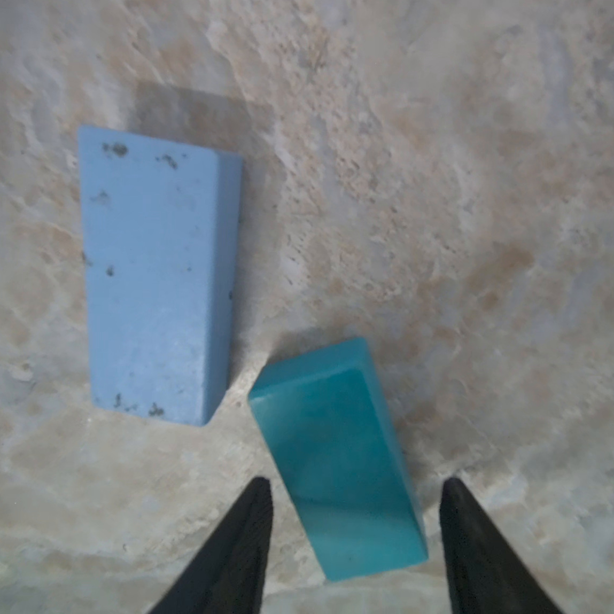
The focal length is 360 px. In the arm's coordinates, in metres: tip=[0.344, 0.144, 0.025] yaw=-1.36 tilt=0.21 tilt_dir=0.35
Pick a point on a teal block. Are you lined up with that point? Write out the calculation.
Teal block: at (330, 416)
Going straight down, the gripper lands at: (362, 498)
Error right in the picture ≈ -0.007 m
Error up in the picture ≈ 0.027 m
Picture right, in the arm's axes = (cos(yaw), sin(yaw)) = (cos(-1.36), sin(-1.36)) = (0.209, -0.978)
Picture up, in the arm's axes = (-sin(yaw), cos(yaw)) = (0.978, 0.209)
Move = error right * picture right + error up * picture up = -0.007 * (0.209, -0.978) + 0.027 * (0.978, 0.209) = (0.025, 0.012) m
Goal = tip + move = (0.344, 0.144) + (0.025, 0.012) = (0.369, 0.156) m
Distance to move = sqrt(0.025^2 + 0.012^2) = 0.028 m
Lined up (within 0.02 m)? 0.028 >= 0.02, so no
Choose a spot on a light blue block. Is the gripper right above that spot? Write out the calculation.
Light blue block: at (152, 273)
Going straight down, the gripper lands at: (362, 498)
Error right in the picture ≈ -0.046 m
Error up in the picture ≈ 0.057 m
Picture right, in the arm's axes = (cos(yaw), sin(yaw)) = (cos(-1.36), sin(-1.36)) = (0.209, -0.978)
Picture up, in the arm's axes = (-sin(yaw), cos(yaw)) = (0.978, 0.209)
Move = error right * picture right + error up * picture up = -0.046 * (0.209, -0.978) + 0.057 * (0.978, 0.209) = (0.046, 0.057) m
Goal = tip + move = (0.344, 0.144) + (0.046, 0.057) = (0.390, 0.201) m
Distance to move = sqrt(0.046^2 + 0.057^2) = 0.073 m
Lined up (within 0.02 m)? 0.073 >= 0.02, so no
